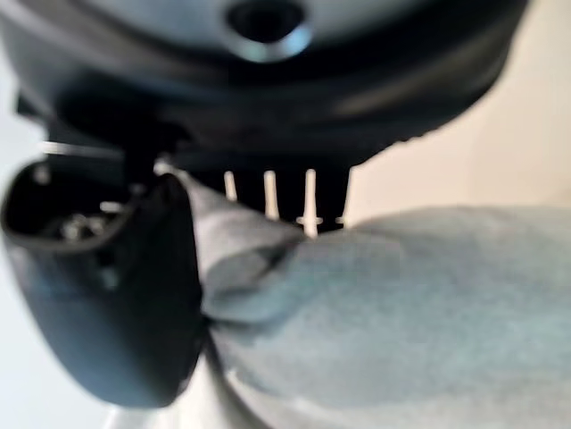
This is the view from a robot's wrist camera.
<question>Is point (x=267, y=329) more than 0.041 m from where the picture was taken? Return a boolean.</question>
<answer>True</answer>
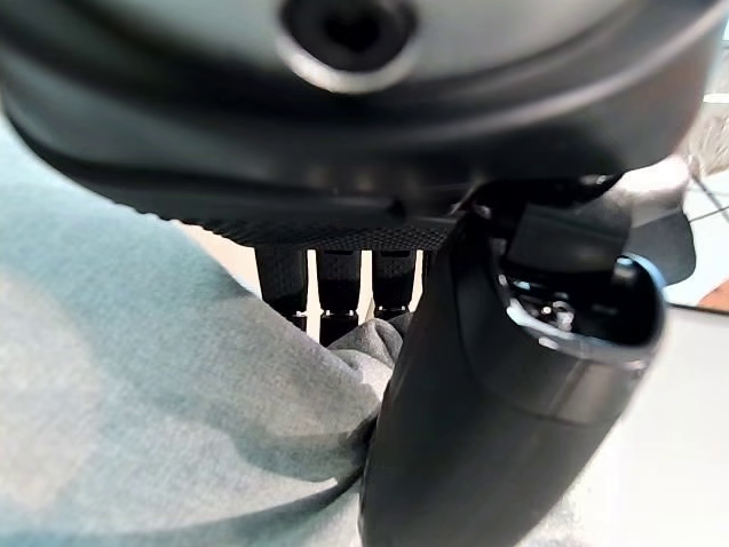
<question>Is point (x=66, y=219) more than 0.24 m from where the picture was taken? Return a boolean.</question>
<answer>False</answer>
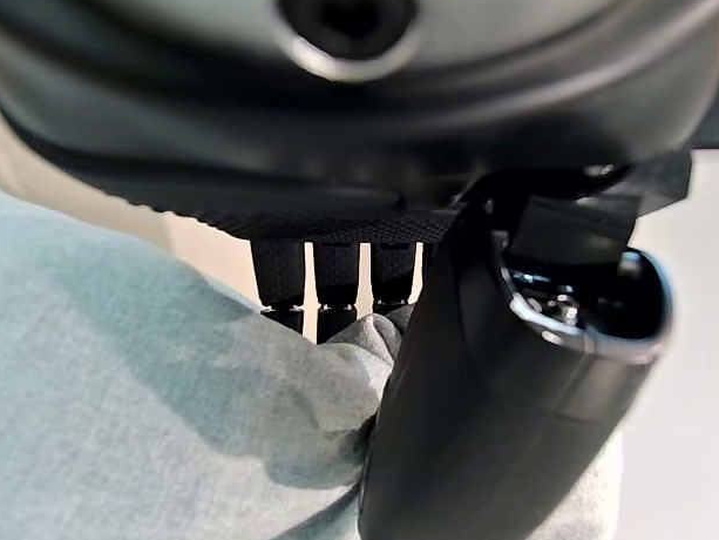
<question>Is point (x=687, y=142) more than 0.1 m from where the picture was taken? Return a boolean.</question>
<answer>False</answer>
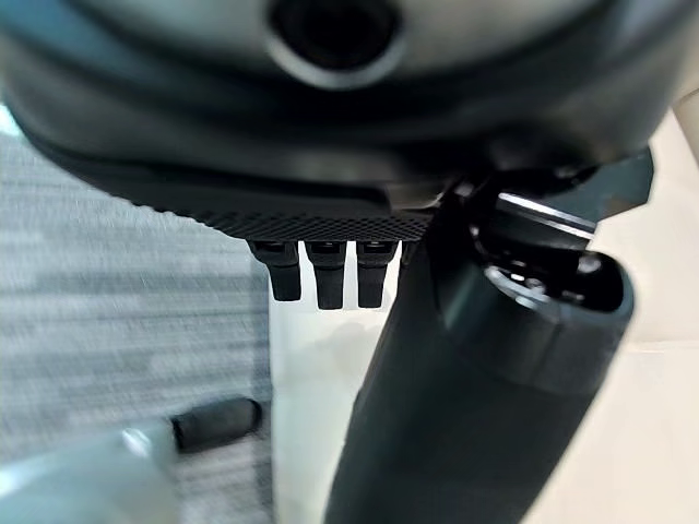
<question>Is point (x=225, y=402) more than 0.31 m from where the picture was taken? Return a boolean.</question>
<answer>True</answer>
